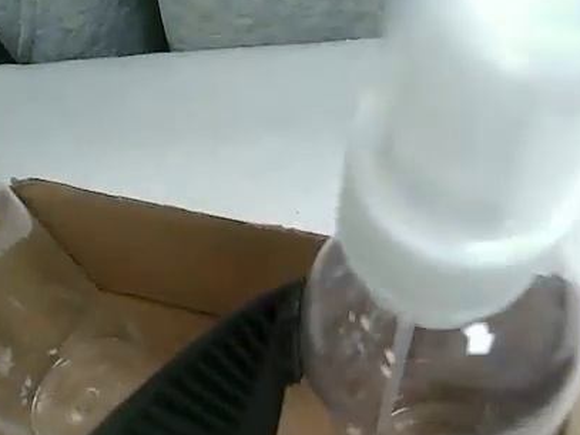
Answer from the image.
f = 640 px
<question>If you measured straight from point <191, 137> to point <329, 153> with a ruler, what would you get (cm)? Answer in JSON.</question>
<answer>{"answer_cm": 5.8}</answer>
<question>Tell me the distance from the viewpoint to point <294, 59>. Report lengths in cm. Answer in JSON.</question>
<answer>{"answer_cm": 27.7}</answer>
<question>How far is point <191, 137> from where the picture was taken (cm)? Answer in JSON.</question>
<answer>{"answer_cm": 26.3}</answer>
<question>What depth does the camera see point <329, 153> at (cm)? Answer in JSON.</question>
<answer>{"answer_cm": 24.2}</answer>
<question>How far off is point <154, 180> from whoever took this picture (cm)? Answer in JSON.</question>
<answer>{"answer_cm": 25.2}</answer>
<question>Estimate how far from the lens point <268, 166> is. Report lengths in cm. Answer in JSON.</question>
<answer>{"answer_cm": 24.5}</answer>
<question>Could you estimate how far point <210, 160> is from the camera (cm)? Answer in JSON.</question>
<answer>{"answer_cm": 25.3}</answer>
